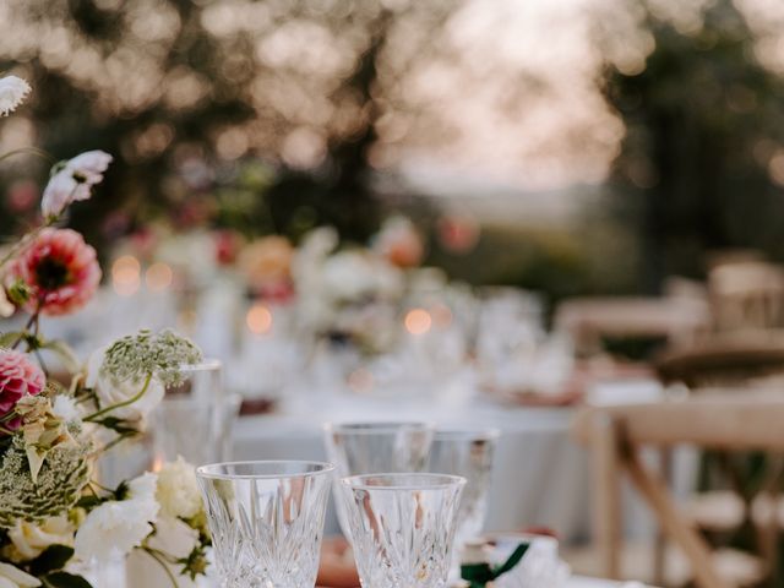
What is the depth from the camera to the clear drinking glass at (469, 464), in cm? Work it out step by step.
Opposite edges: (477, 428), (457, 550)
Real span parallel to the image plane ~ 9.5 cm
Apparent span = sqrt((477 - 457)**2 + (550 - 428)**2) = 124 px
Focal length ~ 2190 px
Distance from the camera = focal length * real span / apparent span = 2190 * 9.5 / 124 = 167.8 cm
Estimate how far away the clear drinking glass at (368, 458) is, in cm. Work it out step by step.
Opposite edges: (346, 422), (347, 540)
Real span parallel to the image plane ~ 9.0 cm
Apparent span = sqrt((347 - 346)**2 + (540 - 422)**2) = 118 px
Distance from the camera = focal length * real span / apparent span = 2190 * 9.0 / 118 = 167.0 cm
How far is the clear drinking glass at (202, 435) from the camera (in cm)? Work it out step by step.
Opposite edges: (153, 430), (233, 430)
Real span parallel to the image plane ~ 6.3 cm
Apparent span = 233 - 153 = 80 px
Distance from the camera = focal length * real span / apparent span = 2190 * 6.3 / 80 = 172.5 cm
